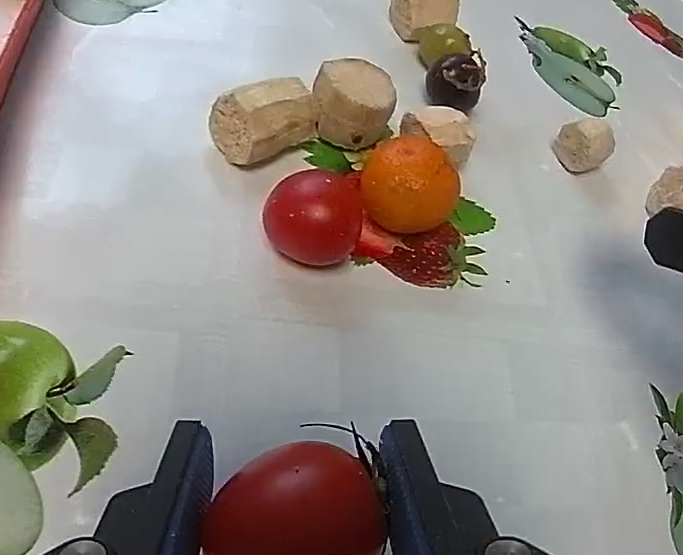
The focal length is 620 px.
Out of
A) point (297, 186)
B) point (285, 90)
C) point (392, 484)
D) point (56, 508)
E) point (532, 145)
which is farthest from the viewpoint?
point (532, 145)

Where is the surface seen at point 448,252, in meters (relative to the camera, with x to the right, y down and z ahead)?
(0.041, -0.009, 0.232)

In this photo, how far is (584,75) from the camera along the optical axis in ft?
1.145

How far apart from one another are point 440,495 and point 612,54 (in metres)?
0.384

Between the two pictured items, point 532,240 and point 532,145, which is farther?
point 532,145

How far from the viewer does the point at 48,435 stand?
0.154 m

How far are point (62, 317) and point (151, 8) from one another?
0.179m

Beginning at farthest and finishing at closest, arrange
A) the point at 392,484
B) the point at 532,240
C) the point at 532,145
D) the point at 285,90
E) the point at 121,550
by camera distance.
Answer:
the point at 532,145, the point at 532,240, the point at 285,90, the point at 392,484, the point at 121,550

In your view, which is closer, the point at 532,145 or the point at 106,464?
the point at 106,464

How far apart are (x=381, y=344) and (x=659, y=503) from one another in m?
0.120

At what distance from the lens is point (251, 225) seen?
8.45 inches

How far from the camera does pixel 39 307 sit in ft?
0.574

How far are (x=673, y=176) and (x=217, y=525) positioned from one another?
182mm

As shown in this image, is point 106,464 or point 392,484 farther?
point 106,464

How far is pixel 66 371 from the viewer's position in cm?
16.7

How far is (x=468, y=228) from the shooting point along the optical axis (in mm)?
243

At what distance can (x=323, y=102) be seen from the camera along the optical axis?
0.762 feet

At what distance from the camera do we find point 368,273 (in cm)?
21.6

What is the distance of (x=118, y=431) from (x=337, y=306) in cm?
8.2

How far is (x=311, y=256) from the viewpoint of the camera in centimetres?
19.9

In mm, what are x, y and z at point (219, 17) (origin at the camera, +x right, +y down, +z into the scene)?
(-59, -130, 284)

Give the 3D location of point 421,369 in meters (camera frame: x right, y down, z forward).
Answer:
(0.026, 0.030, 0.200)
